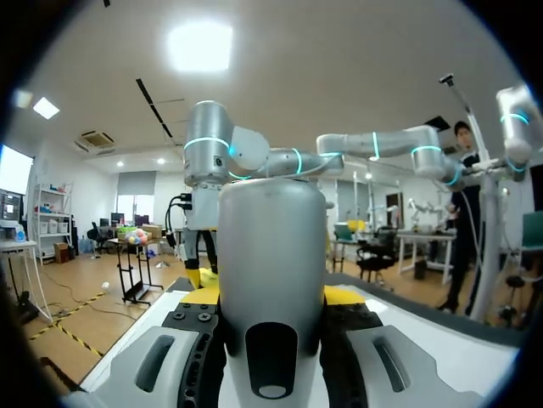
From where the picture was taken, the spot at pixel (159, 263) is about 329.7 centimeters away.
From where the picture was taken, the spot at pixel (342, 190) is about 552.4 centimeters away.
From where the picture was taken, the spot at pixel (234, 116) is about 254.9 centimeters away.
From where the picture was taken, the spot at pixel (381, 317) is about 30.0 centimeters away.
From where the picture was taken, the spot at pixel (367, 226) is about 498.8 centimeters away.
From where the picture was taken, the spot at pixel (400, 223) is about 466.9 centimeters away.
